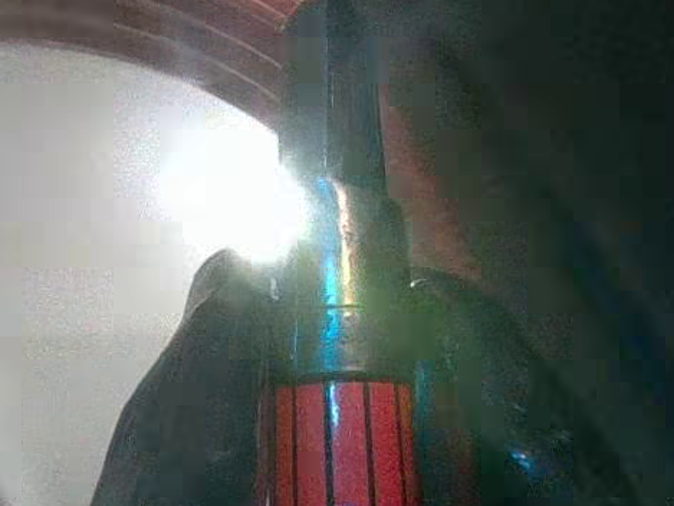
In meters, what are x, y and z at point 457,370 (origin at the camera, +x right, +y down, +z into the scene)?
(0.014, 0.014, 0.071)

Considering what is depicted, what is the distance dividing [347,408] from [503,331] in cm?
2.2

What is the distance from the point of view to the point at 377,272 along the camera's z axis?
0.082 metres

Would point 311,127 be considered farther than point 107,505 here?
Yes

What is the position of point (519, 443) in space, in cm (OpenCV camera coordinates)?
(1.9, 1.9, 6.2)

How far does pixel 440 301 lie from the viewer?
80 mm

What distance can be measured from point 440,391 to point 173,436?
0.104 ft

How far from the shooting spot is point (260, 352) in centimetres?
6.9

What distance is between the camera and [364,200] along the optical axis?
0.091 m

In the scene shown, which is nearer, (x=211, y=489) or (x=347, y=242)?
(x=211, y=489)

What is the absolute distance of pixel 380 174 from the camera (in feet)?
0.323

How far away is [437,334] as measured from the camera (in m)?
0.076

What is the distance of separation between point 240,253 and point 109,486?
3.6cm

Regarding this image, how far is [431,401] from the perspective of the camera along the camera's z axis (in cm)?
7.3

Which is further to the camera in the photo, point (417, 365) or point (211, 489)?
point (417, 365)

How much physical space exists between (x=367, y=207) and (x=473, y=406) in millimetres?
35

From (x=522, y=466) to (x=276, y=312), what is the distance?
34 millimetres

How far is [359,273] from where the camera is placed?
0.080 m

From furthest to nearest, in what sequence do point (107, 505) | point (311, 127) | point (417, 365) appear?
1. point (311, 127)
2. point (417, 365)
3. point (107, 505)

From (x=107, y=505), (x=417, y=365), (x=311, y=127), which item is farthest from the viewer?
(x=311, y=127)

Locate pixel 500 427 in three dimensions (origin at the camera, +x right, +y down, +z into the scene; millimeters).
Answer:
(17, 18, 63)

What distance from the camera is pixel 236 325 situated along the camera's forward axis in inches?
2.76
